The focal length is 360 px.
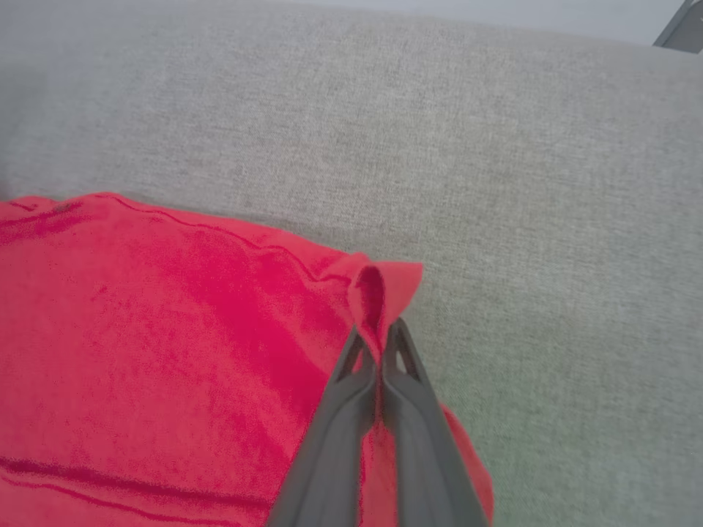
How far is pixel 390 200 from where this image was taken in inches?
7.20

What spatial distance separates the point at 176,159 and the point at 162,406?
12.5 centimetres

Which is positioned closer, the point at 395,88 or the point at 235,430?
the point at 235,430

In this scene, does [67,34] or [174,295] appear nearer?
[174,295]

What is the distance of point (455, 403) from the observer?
6.03 inches

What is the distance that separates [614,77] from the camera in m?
0.201

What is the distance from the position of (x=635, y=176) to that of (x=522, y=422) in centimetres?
14.1

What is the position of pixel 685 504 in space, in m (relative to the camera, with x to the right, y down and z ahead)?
(0.139, 0.101, 0.134)

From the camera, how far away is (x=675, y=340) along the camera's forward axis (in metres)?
0.153

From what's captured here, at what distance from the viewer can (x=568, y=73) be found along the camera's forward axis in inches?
7.99

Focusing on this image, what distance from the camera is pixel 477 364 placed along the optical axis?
157mm

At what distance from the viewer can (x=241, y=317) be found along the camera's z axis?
0.535 ft

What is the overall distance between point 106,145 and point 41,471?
0.164 meters

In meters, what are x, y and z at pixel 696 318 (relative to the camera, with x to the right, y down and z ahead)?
(0.161, 0.026, 0.155)

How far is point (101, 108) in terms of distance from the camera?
0.217m

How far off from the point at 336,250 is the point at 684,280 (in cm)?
16.8

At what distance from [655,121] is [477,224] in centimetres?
12.6

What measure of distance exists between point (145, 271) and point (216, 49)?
14.8cm

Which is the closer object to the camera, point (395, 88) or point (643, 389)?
point (643, 389)

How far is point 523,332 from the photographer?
0.159m

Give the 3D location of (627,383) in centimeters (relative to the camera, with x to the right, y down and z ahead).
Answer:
(12.2, 5.3, 15.0)
